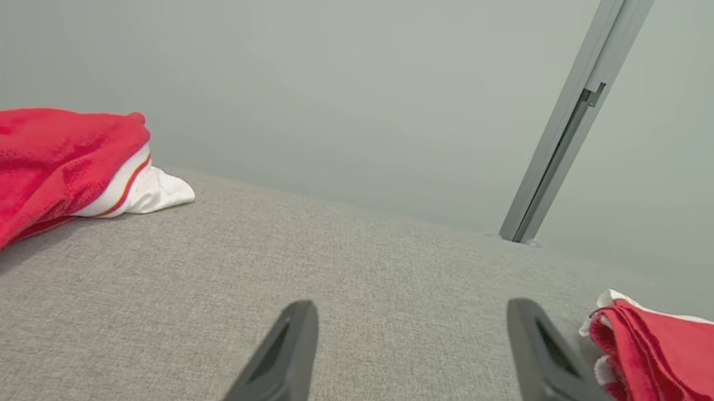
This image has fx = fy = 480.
- Which of the spot at x=402, y=287 and the spot at x=163, y=291 is the camera farther from?
- The spot at x=402, y=287
- What distance is the spot at x=697, y=71 from the camera at?
- 24.9 in
- What's the 3D distance the spot at x=589, y=288 to the spot at x=412, y=244?
- 6.3 in
- quick q: the spot at x=589, y=288 under 30 in from the cam?
- Yes
- What's the depth of the spot at x=181, y=228 in this frame?
- 13.2 in
- Q: distance between the spot at x=599, y=153 and the spot at x=402, y=287?
- 20.4 in
